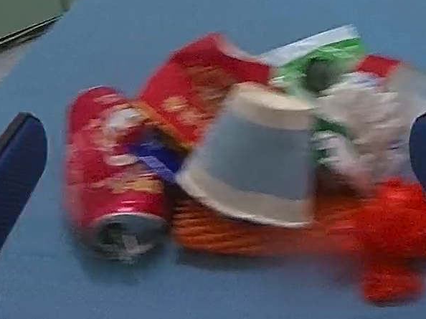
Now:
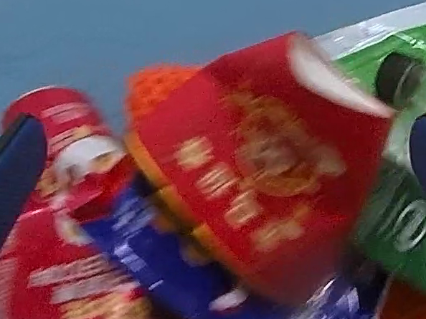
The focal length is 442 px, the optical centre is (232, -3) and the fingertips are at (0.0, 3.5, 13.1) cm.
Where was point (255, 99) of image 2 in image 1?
[202, 69]
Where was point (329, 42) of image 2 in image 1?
[273, 55]
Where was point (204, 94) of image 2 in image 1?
[172, 73]
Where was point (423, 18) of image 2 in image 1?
[343, 36]
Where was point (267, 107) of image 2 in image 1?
[210, 72]
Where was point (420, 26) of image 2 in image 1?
[340, 41]
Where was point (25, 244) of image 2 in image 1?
[85, 169]
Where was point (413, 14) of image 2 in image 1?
[336, 33]
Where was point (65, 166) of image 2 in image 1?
[111, 126]
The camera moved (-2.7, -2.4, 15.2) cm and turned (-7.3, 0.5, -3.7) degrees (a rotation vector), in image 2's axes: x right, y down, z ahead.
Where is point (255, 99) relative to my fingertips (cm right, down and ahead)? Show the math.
In image 1: (202, 69)
Lens distortion: small
With the camera's turn undone = (202, 69) rotated by (7.3, -0.5, 3.7) degrees = (196, 10)
Parallax in y = 10 - 99 = -89 px
Pixels from centre = 10 - (-3) = 13 px
Depth = (focal length × move down - pixels from centre × move ahead) / parallax = (442 × (-2.4) - 13 × 15.2) / (-89) = (-1060.8 - 197.6) / (-89) = -1258.4 / (-89) = 14.1 cm
Right of the camera = (x - centre x) × depth / focal length = (255 - 232) × 14.1 / 442 = 0.7 cm
Down from the camera = (y - centre y) × depth / focal length = (99 - (-3)) × 14.1 / 442 = 3.3 cm
Offset = (right, down, depth) - fingertips = (0.7, 3.3, 14.1) - (0.0, 3.5, 13.1) = (0.7, -0.2, 1.0) cm
Between the fingers? maybe
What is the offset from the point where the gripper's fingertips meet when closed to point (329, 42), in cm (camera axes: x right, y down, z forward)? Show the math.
In image 1: (273, 55)
Lens distortion: small
With the camera's turn undone = (273, 55) rotated by (7.3, -0.5, 3.7) degrees = (267, 1)
Parallax in x = 267 - 329 = -62 px
Pixels from centre = 267 - 232 = 35 px
Depth = (focal length × move right - pixels from centre × move ahead) / parallax = (442 × (-2.7) - 35 × 15.2) / (-62) = (-1193.4 - 532) / (-62) = -1725.4 / (-62) = 27.8 cm
Right of the camera = (x - centre x) × depth / focal length = (329 - 232) × 27.8 / 442 = 6.1 cm
Down from the camera = (y - centre y) × depth / focal length = (42 - (-3)) × 27.8 / 442 = 2.8 cm
Offset = (right, down, depth) - fingertips = (6.1, 2.8, 27.8) - (0.0, 3.5, 13.1) = (6.1, -0.7, 14.7) cm
Between the fingers? no
